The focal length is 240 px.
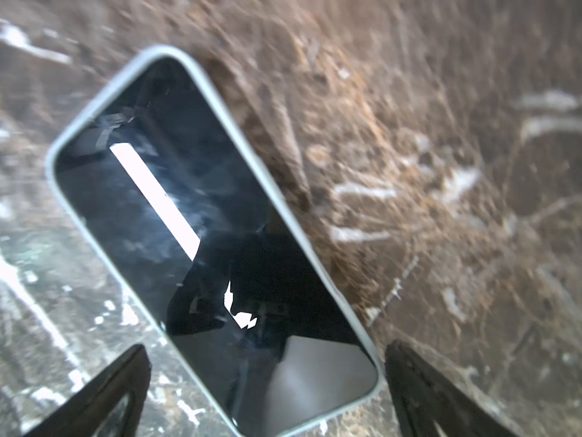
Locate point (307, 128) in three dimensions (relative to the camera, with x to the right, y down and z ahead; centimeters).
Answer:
(0.6, -3.2, 9.4)

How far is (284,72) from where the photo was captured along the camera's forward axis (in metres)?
0.090

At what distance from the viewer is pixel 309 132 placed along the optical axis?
0.310 feet

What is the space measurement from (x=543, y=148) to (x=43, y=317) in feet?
0.743

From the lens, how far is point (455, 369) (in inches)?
4.46

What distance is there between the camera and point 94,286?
10.8cm

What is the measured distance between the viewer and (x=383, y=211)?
3.94 inches

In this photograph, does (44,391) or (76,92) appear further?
(44,391)

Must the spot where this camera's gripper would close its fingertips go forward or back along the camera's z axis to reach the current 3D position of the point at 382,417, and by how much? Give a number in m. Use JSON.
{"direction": "forward", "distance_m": 0.025}

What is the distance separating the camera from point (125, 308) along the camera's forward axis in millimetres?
110

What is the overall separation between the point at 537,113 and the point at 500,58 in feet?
0.073

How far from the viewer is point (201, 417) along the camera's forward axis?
122mm

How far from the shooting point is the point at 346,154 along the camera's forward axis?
0.096 meters

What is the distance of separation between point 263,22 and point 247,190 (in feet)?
0.187

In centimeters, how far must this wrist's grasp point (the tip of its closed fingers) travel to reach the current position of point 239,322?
2.0

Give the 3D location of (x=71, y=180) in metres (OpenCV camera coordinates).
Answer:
(-0.090, -0.015, 0.091)

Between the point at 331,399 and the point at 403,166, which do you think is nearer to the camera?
the point at 403,166

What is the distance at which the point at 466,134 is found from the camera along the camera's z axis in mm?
94

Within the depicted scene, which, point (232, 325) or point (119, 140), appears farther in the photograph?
point (232, 325)

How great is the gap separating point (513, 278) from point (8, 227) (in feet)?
0.726

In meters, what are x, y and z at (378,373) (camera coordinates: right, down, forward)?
(0.038, 0.065, 0.114)

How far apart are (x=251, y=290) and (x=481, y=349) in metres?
0.099

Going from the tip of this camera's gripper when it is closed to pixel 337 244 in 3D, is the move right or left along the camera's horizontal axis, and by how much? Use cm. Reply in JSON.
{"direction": "right", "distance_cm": 2.9}

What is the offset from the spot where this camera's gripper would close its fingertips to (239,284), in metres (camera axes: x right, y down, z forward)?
(-0.012, -0.023, 0.009)

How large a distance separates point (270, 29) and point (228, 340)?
12.0cm
